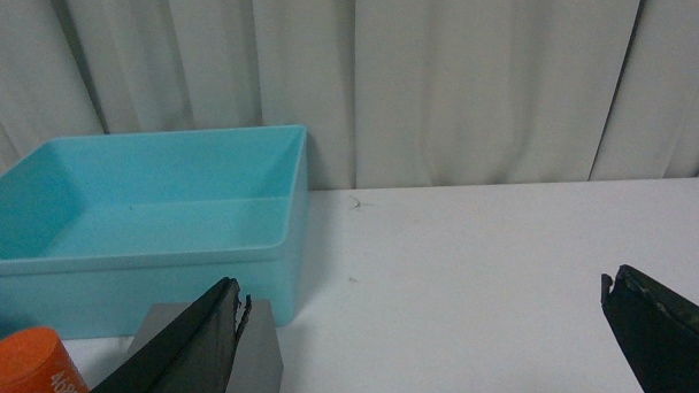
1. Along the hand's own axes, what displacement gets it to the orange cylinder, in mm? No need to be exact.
Left 228 millimeters, then down 202 millimeters, then forward 119 millimeters
